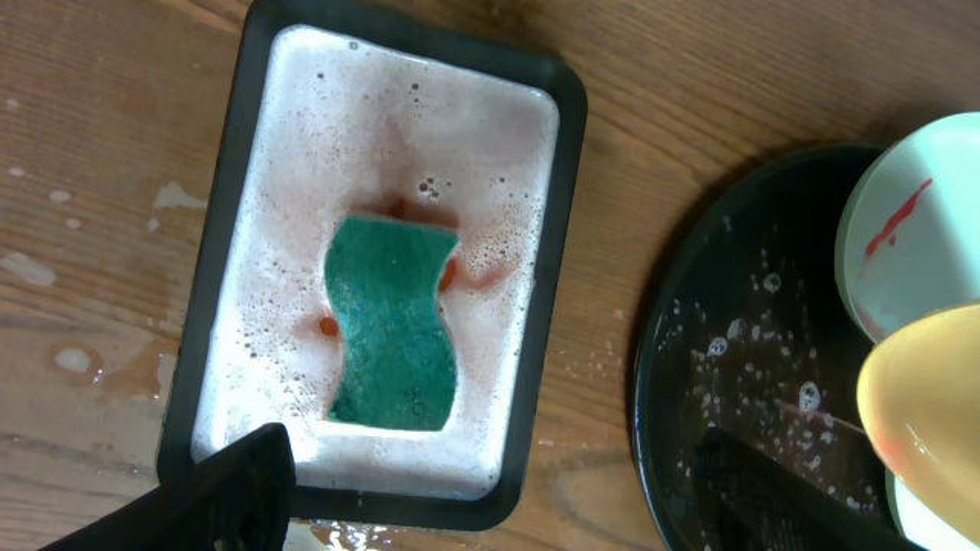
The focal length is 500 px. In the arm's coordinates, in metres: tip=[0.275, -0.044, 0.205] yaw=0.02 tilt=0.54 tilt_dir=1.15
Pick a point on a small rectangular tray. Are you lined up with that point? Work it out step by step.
Small rectangular tray: at (440, 518)
Going straight down, the gripper lands at: (408, 345)
Offset right in the picture ≈ 0.019 m
Offset up in the picture ≈ -0.099 m
Picture right, in the arm's axes = (cos(yaw), sin(yaw)) = (cos(0.02), sin(0.02)) = (1.000, 0.020)
Picture up, in the arm's axes = (-sin(yaw), cos(yaw)) = (-0.020, 1.000)
Move = offset right × picture right + offset up × picture up = 0.019 × (1.000, 0.020) + (-0.099) × (-0.020, 1.000) = (0.021, -0.099) m
New position = tip + move = (0.275, -0.044) + (0.021, -0.099) = (0.296, -0.143) m
Distance to move = √(0.021² + (-0.099)²) = 0.101 m
Lined up (within 0.02 m)? 0.101 ≥ 0.02, so no
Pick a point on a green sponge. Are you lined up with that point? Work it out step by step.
Green sponge: at (389, 253)
Going straight down, the gripper lands at: (408, 345)
Offset right in the picture ≈ -0.011 m
Offset up in the picture ≈ 0.051 m
Picture right, in the arm's axes = (cos(yaw), sin(yaw)) = (cos(0.02), sin(0.02)) = (1.000, 0.020)
Picture up, in the arm's axes = (-sin(yaw), cos(yaw)) = (-0.020, 1.000)
Move = offset right × picture right + offset up × picture up = -0.011 × (1.000, 0.020) + 0.051 × (-0.020, 1.000) = (-0.012, 0.051) m
New position = tip + move = (0.275, -0.044) + (-0.012, 0.051) = (0.263, 0.007) m
Distance to move = √((-0.012)² + 0.051²) = 0.052 m
Lined up (within 0.02 m)? 0.052 ≥ 0.02, so no
